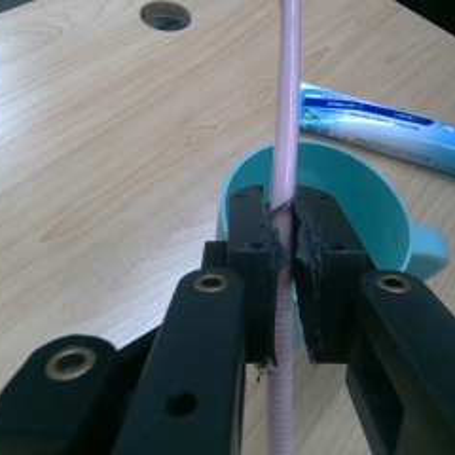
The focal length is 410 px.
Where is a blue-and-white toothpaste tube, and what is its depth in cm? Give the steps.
Location: (448, 146)
Edge pixels: (407, 161), (420, 117)
Size in pixels = sqrt((420 - 407)**2 + (161 - 117)**2) = 46 px
Physical size ~ 3.6 cm
Depth = focal length * physical size / size in pixels = 410 * 3.6 / 46 = 32.1 cm
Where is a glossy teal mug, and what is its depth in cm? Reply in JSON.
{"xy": [406, 245], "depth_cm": 18.4}
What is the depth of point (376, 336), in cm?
7.0
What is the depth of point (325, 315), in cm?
8.4
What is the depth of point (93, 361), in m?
0.061
